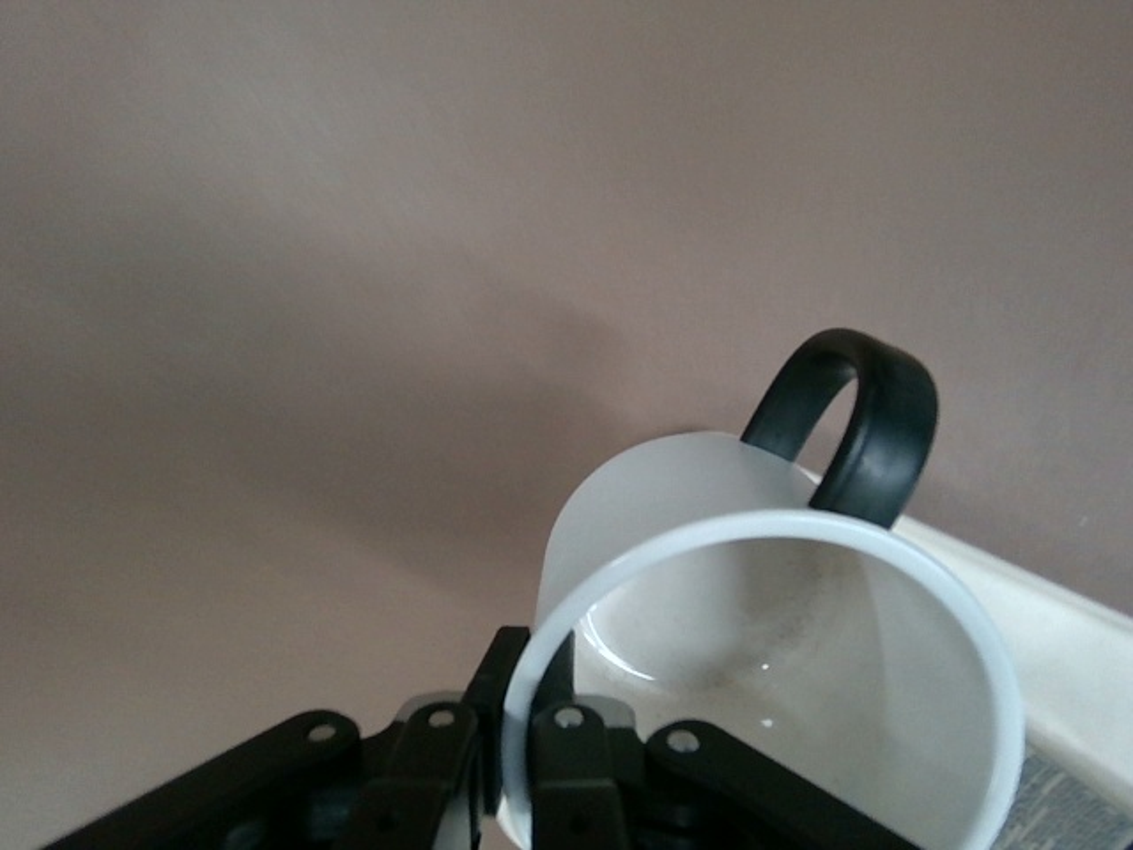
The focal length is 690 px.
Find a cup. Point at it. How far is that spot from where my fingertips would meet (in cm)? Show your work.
Where the fingertips would meet: pixel (529, 691), depth ≈ 16.4 cm
Cup: pixel (733, 594), depth ≈ 18.5 cm
Ahead = object depth − fingertip depth = 18.5 − 16.4 = 2.1 cm
Right of the fingertips ≈ 5.4 cm
Down from the fingertips ≈ -1.9 cm
Distance = √(ahead² + right² + down²) = √(2.1² + 5.4² + (-1.9)²) = 6.1 cm
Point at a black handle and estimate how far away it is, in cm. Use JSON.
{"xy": [871, 477], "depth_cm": 11.1}
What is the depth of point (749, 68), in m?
0.291
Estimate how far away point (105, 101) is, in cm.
30.5
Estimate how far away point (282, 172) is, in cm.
30.5
